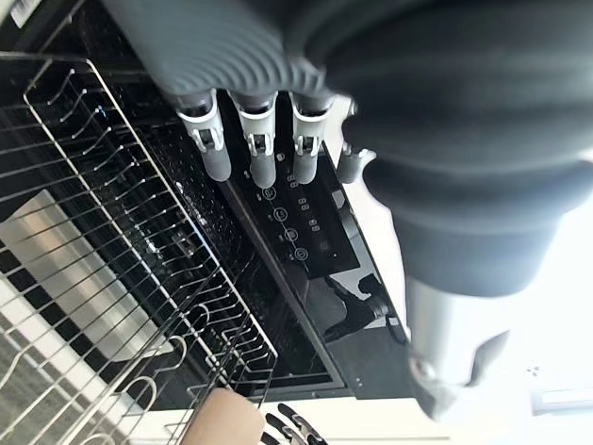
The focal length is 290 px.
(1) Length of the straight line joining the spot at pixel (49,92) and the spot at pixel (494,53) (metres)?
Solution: Approximately 0.403m
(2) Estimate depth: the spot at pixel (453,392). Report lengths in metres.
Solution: Approximately 0.122m
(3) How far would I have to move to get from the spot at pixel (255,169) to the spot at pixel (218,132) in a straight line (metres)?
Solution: Approximately 0.038m
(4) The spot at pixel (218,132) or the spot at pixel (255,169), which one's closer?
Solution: The spot at pixel (218,132)
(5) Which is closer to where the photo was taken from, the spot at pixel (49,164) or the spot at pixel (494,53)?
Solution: The spot at pixel (494,53)
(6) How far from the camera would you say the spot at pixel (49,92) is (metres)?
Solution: Approximately 0.310m
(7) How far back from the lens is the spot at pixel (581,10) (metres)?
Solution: Approximately 0.042m
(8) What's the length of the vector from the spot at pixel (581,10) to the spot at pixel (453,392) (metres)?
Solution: Approximately 0.134m
